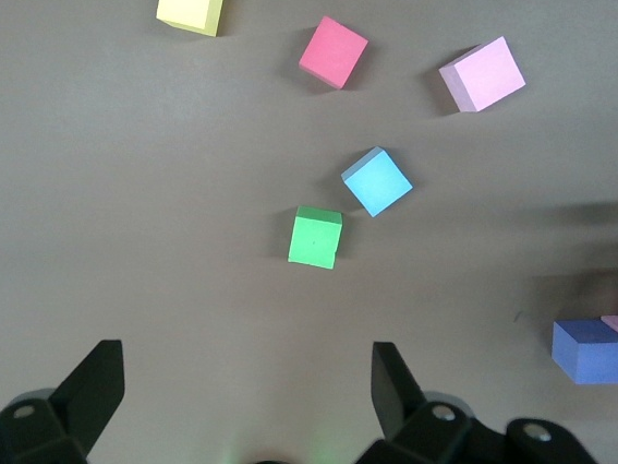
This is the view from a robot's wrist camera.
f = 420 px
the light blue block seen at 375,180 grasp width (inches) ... 2.4
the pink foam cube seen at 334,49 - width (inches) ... 2.3
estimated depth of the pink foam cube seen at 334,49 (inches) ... 19.3
